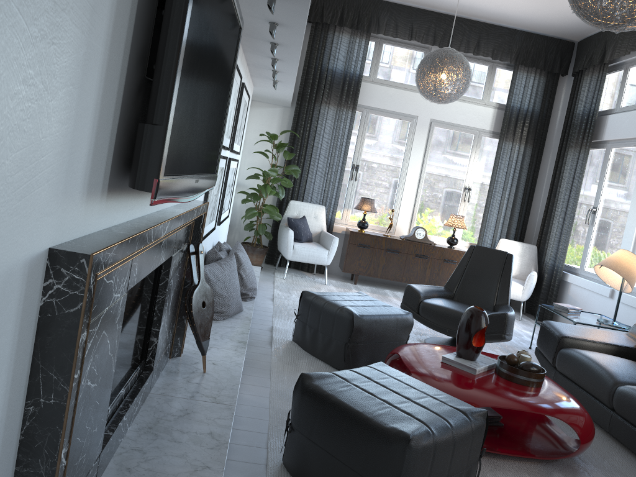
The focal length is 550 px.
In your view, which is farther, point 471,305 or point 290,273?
point 290,273

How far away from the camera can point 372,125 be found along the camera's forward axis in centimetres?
667

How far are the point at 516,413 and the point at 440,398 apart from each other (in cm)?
125

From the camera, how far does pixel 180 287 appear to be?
256 cm

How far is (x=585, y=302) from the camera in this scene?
5667 mm

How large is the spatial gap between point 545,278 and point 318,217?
266 cm

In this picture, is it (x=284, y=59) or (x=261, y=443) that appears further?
(x=284, y=59)

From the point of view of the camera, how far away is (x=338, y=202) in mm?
6716

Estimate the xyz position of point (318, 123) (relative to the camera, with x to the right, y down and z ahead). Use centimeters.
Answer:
(1, -109, 647)

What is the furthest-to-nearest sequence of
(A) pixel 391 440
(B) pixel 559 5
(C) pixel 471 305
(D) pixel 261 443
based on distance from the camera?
(B) pixel 559 5, (C) pixel 471 305, (D) pixel 261 443, (A) pixel 391 440

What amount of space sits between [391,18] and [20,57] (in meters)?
6.11

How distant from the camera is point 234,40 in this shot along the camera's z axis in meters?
2.19

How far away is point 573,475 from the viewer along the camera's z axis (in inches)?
98.8

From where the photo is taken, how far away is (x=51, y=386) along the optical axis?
1024 mm

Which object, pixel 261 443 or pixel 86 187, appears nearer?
pixel 86 187

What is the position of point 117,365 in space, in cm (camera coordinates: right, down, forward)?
(-64, 48, 177)

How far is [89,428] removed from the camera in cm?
138

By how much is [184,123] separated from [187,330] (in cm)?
190

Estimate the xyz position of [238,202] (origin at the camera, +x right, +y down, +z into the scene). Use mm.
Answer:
(-958, -164, 6609)

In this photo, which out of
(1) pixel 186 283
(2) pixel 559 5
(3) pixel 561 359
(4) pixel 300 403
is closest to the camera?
(4) pixel 300 403

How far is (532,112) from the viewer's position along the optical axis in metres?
6.66

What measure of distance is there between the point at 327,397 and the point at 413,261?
14.5 feet

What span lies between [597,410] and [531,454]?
81cm
